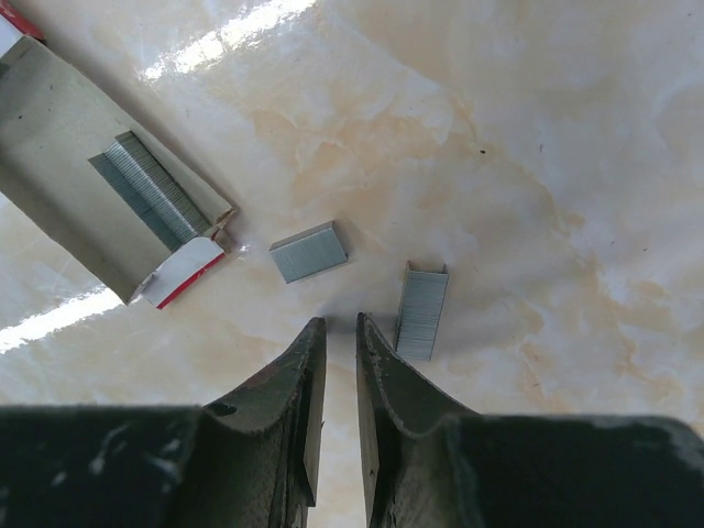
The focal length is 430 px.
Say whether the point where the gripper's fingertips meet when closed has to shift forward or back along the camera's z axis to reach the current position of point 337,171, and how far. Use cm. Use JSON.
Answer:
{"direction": "back", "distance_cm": 2.2}

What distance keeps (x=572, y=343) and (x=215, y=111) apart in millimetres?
139

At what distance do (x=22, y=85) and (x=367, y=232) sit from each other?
0.345ft

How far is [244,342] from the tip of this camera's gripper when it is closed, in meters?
0.037

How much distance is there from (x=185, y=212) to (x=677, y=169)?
144 mm

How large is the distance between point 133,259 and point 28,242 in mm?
36

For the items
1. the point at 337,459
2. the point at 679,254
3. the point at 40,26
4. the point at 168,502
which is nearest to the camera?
the point at 168,502

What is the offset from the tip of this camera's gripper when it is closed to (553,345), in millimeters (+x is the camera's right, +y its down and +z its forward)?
(75, 7, 2)

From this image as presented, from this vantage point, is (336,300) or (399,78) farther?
(336,300)

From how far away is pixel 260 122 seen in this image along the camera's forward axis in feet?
0.399

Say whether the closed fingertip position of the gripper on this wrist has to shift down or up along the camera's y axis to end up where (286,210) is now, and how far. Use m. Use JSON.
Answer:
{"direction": "up", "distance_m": 0.038}

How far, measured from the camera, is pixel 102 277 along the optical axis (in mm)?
132

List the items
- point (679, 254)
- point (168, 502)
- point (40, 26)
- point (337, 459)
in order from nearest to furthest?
point (168, 502) → point (40, 26) → point (679, 254) → point (337, 459)

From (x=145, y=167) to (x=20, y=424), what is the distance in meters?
0.106

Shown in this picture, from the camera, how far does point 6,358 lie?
16.5cm

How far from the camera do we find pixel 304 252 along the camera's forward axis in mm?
136

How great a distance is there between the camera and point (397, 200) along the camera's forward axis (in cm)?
13.0

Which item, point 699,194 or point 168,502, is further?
point 699,194

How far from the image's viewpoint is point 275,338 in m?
0.155

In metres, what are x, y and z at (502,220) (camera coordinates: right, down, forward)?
(0.046, -0.014, 0.131)

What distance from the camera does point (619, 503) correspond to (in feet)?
0.099

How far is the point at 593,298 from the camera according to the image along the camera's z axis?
0.142 m

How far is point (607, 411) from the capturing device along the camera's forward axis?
16.4cm

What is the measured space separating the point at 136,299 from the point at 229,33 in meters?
0.093

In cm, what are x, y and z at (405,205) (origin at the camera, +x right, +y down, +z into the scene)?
(1.6, -1.9, 13.1)

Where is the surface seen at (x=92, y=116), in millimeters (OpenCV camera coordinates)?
(-74, -43, 121)

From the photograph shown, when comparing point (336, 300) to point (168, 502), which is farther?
point (336, 300)
